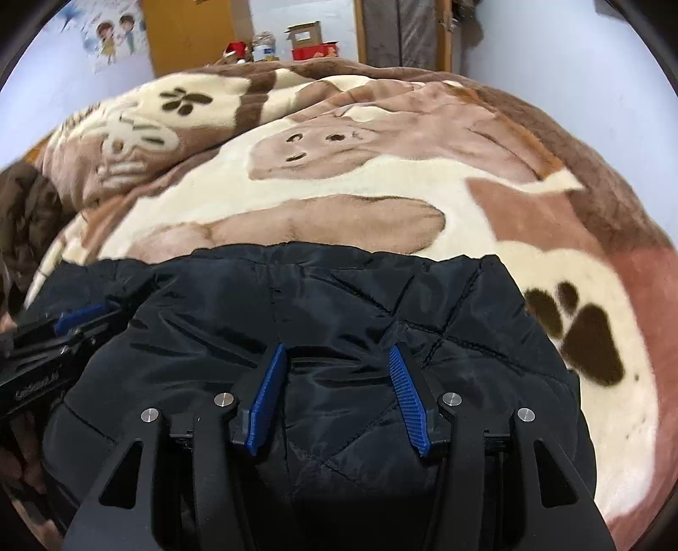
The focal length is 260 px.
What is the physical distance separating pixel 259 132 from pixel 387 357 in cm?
53.7

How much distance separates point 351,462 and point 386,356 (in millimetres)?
54

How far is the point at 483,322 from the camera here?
0.123 m

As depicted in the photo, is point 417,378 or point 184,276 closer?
point 417,378

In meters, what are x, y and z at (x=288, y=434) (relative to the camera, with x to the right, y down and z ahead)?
(-0.020, 0.062, 0.094)

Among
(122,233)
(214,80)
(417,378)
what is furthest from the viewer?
(214,80)

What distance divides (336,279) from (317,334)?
0.106 feet

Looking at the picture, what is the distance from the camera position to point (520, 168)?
281mm

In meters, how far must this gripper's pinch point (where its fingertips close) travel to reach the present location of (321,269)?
0.049

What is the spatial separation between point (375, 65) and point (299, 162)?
2622 mm

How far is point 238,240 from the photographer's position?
25.3cm

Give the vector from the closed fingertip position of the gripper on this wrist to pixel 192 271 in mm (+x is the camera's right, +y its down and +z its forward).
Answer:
(-89, -45, 12)

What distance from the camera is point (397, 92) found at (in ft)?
1.719

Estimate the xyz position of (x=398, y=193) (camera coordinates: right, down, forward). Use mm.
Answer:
(67, -101, 270)

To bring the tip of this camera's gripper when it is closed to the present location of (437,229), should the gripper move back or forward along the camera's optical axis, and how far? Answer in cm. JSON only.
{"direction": "forward", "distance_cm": 9.8}

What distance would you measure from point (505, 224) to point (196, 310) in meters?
0.274

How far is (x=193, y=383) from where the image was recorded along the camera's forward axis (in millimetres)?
108

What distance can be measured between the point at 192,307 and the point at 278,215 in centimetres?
16.8

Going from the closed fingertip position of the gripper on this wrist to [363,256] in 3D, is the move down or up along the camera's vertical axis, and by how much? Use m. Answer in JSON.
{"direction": "up", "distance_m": 0.053}

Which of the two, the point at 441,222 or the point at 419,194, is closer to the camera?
the point at 441,222

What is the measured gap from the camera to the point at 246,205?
299 mm

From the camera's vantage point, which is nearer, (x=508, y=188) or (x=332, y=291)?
(x=332, y=291)

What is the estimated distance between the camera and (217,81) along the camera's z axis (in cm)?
46.2

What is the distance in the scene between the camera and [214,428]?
61mm

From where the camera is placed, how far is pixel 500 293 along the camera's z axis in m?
0.130

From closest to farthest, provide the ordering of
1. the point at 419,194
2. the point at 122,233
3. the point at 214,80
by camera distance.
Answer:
1. the point at 419,194
2. the point at 122,233
3. the point at 214,80

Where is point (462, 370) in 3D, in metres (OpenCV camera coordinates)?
(0.061, 0.042, 0.111)
